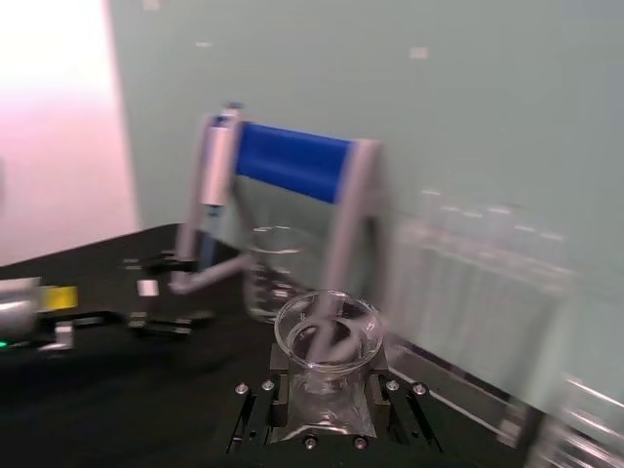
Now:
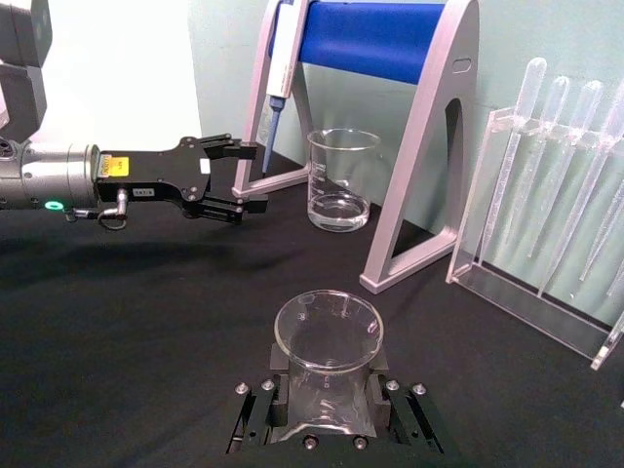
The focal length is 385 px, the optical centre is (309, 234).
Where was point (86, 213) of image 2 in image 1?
[26, 343]
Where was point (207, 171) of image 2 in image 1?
[151, 293]
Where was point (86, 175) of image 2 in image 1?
[32, 314]
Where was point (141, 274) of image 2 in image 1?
[83, 393]
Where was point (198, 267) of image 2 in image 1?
[143, 379]
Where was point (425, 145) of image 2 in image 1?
[349, 257]
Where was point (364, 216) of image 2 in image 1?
hidden
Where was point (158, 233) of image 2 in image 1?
[98, 342]
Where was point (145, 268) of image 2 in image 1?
[87, 386]
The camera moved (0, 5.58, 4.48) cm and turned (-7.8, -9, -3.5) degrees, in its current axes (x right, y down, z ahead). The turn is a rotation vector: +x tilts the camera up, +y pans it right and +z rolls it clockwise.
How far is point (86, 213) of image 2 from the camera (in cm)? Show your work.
In image 1: (26, 343)
Lens distortion: small
With the camera's turn undone = (26, 343) rotated by (7.8, 9, 3.5) degrees = (112, 267)
Parallax in y = 267 - 213 = 54 px
Pixels from centre = 267 - 234 = 33 px
Depth = (focal length * move down - pixels from centre * move ahead) / parallax = (385 * 5.58 - 33 * 4.48) / 54 = (2148.3 - 147.84) / 54 = 2000.46 / 54 = 37.0 cm
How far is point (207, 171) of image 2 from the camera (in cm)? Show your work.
In image 1: (151, 293)
Lens distortion: small
With the camera's turn undone = (151, 293) rotated by (7.8, 9, 3.5) degrees = (218, 231)
Parallax in y = 231 - 171 = 60 px
Pixels from centre = 231 - 234 = -3 px
Depth = (focal length * move down - pixels from centre * move ahead) / parallax = (385 * 5.58 - (-3) * 4.48) / 60 = (2148.3 - (-13.44)) / 60 = 2161.74 / 60 = 36.0 cm
